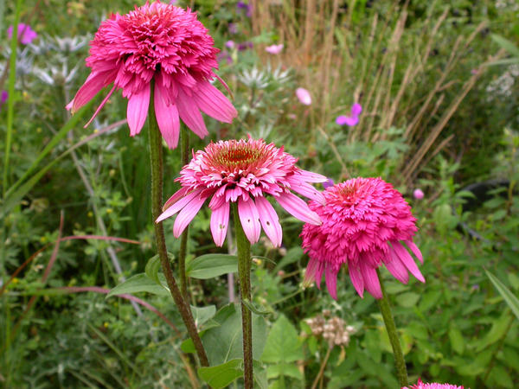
* **the surface at (161, 115) distance to camera:** 0.369 meters
* **range the green leaf located at (139, 286) to the drooping petal located at (166, 117):** 0.099 meters
* **the surface at (168, 28) to the green stem located at (161, 231) straight line:** 0.100 meters
* **the green leaf located at (139, 286) depth estimate:** 0.414 meters
* **Distance (the surface at (132, 80), the surface at (161, 115)):** 0.022 meters
* **measured depth of the green stem located at (161, 231):** 0.393 meters
* **the drooping petal located at (166, 117) depth:** 0.367 meters
* **the surface at (132, 80) observed depth:** 0.372 meters
